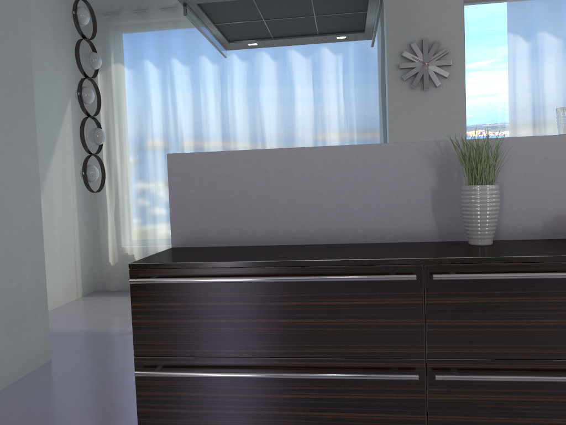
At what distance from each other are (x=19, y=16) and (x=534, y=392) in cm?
348

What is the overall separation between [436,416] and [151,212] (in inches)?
168

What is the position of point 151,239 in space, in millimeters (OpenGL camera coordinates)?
(-1464, -299, -5467)

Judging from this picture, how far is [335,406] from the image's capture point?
1.81 m

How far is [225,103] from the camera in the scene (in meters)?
5.26

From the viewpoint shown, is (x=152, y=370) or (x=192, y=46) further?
(x=192, y=46)

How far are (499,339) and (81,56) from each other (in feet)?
17.4

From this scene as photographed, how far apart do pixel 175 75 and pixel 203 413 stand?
4220 millimetres

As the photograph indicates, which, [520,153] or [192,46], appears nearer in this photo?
[520,153]

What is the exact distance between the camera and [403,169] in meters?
2.18

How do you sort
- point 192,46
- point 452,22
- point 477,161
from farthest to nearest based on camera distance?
point 192,46 > point 452,22 > point 477,161

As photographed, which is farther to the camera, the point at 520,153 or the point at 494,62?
the point at 494,62

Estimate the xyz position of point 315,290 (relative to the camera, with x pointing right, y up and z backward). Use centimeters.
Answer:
(12, -28, -179)

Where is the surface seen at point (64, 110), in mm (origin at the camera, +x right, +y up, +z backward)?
(-2290, 1071, -5147)

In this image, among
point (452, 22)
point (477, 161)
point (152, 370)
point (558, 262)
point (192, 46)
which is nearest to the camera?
point (558, 262)

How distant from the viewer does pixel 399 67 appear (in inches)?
193

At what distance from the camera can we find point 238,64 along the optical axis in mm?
5205

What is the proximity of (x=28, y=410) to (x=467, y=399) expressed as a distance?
2.20m

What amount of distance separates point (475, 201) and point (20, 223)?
2.67m

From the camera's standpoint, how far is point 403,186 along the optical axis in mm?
2190

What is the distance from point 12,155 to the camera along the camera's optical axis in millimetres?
3032

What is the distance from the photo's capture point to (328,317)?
1.79 meters

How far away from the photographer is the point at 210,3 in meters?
2.42
